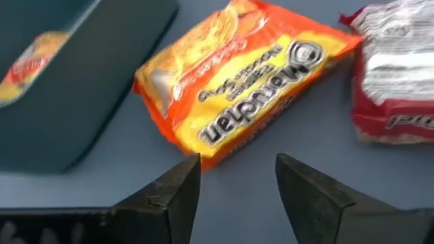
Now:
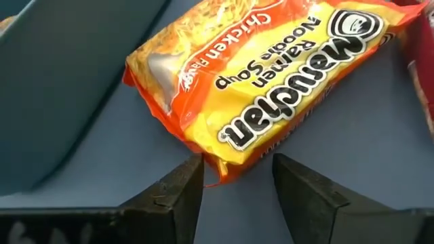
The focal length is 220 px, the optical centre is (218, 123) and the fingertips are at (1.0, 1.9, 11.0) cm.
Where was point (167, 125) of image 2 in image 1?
[162, 127]
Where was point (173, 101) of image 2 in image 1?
[168, 108]
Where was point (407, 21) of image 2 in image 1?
[345, 51]
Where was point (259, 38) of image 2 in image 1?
[235, 61]
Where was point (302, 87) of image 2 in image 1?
[260, 101]
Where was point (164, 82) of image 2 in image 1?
[163, 93]
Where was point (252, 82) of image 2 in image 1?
[225, 96]
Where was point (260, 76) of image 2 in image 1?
[231, 93]
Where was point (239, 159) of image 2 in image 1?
[210, 154]
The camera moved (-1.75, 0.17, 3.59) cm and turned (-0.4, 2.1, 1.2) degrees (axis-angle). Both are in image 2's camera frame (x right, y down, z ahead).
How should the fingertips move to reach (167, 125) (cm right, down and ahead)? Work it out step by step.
In image 1: (162, 127)
Lens distortion: small
Corrected for the turn = (162, 127) rotated by (0.4, -2.1, -1.2) degrees = (153, 127)
Disparity in x = 153 - 167 = -14 px
Pixels from centre = 153 - 218 = -65 px
Depth = (focal length * move right - pixels from centre * move ahead) / disparity = (220 * (-1.75) - (-65) * 3.59) / (-14) = (-385 - (-233.35)) / (-14) = -151.65 / (-14) = 10.8 cm
Right of the camera = (x - centre x) * depth / focal length = (167 - 218) * 10.8 / 220 = -2.5 cm
Down from the camera = (y - centre y) * depth / focal length = (125 - 123) * 10.8 / 220 = 0.1 cm
From the fingertips = (right, down, depth) - fingertips = (-2.5, 0.1, 10.8) - (1.0, 1.9, 11.0) = (-3.5, -1.8, -0.2) cm
Between the fingers? maybe
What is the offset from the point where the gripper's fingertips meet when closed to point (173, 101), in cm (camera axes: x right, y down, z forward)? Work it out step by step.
In image 1: (168, 108)
Lens distortion: small
Corrected for the turn = (168, 108) rotated by (0.4, -2.1, -1.2) degrees = (159, 107)
Disparity in x = 159 - 173 = -14 px
Pixels from centre = 159 - 218 = -59 px
Depth = (focal length * move right - pixels from centre * move ahead) / disparity = (220 * (-1.75) - (-59) * 3.59) / (-14) = (-385 - (-211.81)) / (-14) = -173.19 / (-14) = 12.4 cm
Right of the camera = (x - centre x) * depth / focal length = (173 - 218) * 12.4 / 220 = -2.5 cm
Down from the camera = (y - centre y) * depth / focal length = (101 - 123) * 12.4 / 220 = -1.2 cm
From the fingertips = (right, down, depth) - fingertips = (-2.5, -1.2, 12.4) - (1.0, 1.9, 11.0) = (-3.5, -3.1, 1.4) cm
Between the fingers? no
